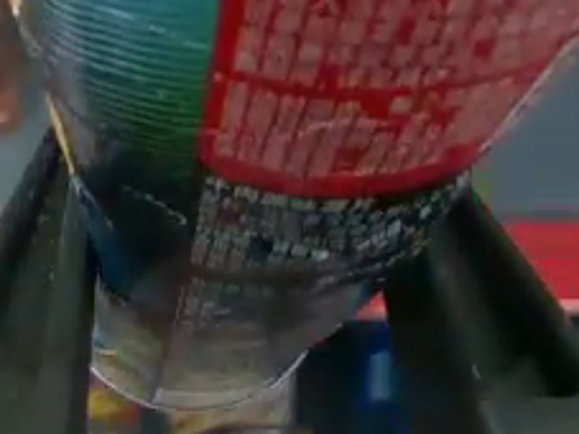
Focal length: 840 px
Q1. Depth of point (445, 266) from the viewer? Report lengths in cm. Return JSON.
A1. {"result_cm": 9.4}

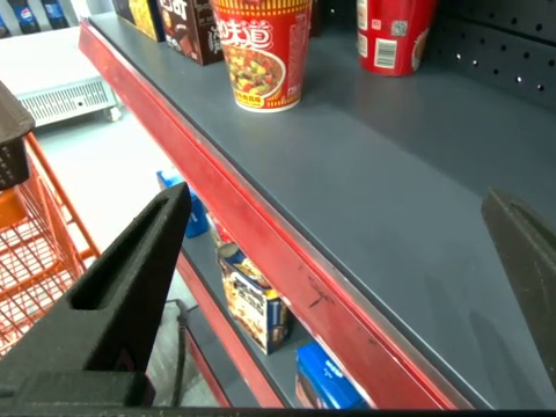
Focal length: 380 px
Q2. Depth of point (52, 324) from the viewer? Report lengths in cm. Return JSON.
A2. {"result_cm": 7.5}

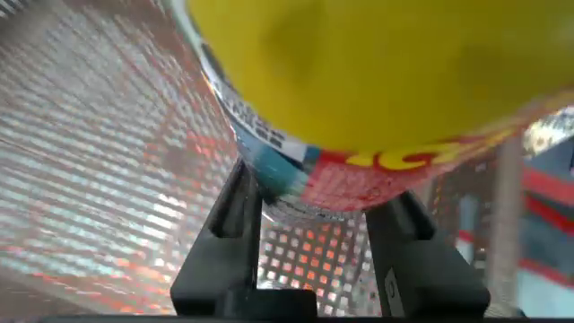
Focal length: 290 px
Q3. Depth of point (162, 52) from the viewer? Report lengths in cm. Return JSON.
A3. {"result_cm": 32.2}

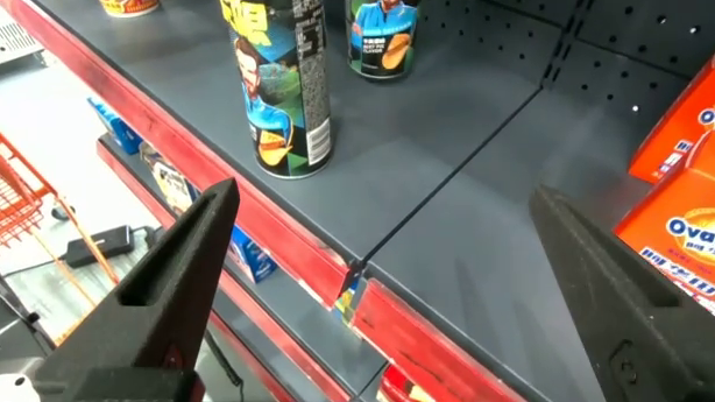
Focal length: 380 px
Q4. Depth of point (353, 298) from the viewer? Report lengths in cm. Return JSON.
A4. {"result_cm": 27.5}

